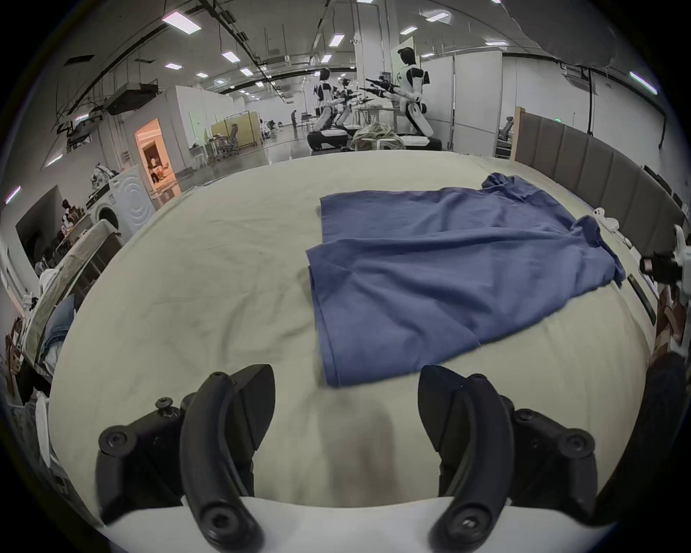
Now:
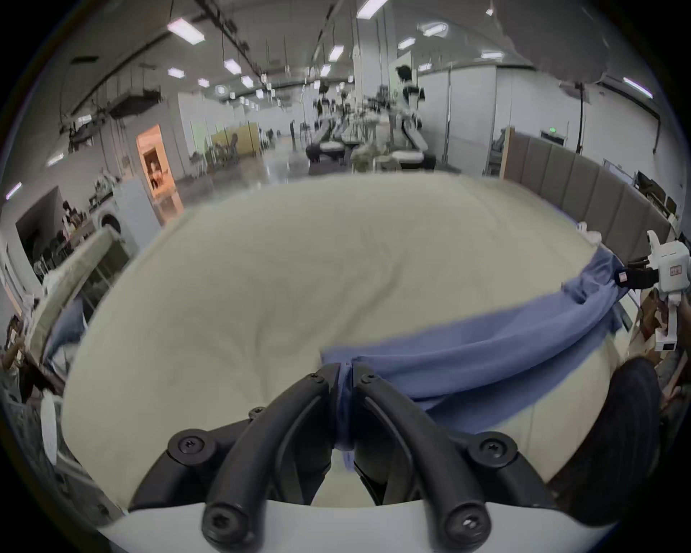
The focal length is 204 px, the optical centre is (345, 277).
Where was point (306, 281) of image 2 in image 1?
[300, 253]
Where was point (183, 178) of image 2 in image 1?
[183, 170]
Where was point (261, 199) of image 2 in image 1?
[256, 176]
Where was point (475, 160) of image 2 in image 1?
[482, 148]
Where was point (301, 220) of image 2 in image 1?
[299, 191]
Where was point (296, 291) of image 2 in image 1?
[287, 264]
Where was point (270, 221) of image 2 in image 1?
[263, 194]
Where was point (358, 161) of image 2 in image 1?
[361, 142]
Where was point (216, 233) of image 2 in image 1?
[204, 211]
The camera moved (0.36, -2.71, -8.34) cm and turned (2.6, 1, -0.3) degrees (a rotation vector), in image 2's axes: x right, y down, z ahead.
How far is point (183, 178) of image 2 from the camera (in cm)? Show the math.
Match in image 1: (183, 170)
Lens distortion: too large to triangulate
Depth by eye ≈ 469.8 cm
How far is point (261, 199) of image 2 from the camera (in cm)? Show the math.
Match in image 1: (256, 176)
Lens distortion: too large to triangulate
Depth by eye ≈ 71.6 cm
